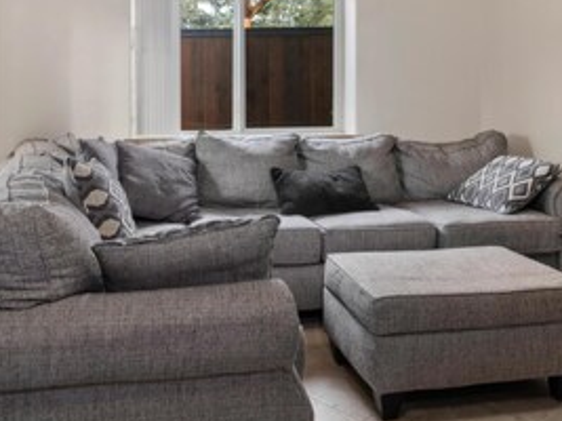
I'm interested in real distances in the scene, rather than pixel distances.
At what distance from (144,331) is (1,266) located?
15.9 inches

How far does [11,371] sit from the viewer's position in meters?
1.57

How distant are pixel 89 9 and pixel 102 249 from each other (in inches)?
107

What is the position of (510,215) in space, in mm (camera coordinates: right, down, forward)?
(1305, 20, 3758)

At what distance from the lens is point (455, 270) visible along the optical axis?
2736 mm

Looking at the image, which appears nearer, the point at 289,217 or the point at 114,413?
the point at 114,413

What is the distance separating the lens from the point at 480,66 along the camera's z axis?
488cm

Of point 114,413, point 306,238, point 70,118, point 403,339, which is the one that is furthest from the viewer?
point 70,118

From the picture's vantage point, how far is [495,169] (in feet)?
13.2

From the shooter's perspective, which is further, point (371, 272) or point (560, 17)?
point (560, 17)

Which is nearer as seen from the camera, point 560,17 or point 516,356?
point 516,356

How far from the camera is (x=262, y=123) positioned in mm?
4648

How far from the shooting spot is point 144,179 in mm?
3644

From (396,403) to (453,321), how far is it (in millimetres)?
374

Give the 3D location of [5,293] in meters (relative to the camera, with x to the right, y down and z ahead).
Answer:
(-0.71, 0.21, 1.65)

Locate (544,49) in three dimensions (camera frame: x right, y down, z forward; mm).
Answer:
(1843, -1141, 4533)

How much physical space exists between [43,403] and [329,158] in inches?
110

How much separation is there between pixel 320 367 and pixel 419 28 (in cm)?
281

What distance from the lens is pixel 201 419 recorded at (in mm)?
1730

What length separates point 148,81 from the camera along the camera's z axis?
4288 mm

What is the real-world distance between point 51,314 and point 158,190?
2.05m

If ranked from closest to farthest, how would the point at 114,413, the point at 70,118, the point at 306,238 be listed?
the point at 114,413, the point at 306,238, the point at 70,118

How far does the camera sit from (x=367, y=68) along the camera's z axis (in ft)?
15.2
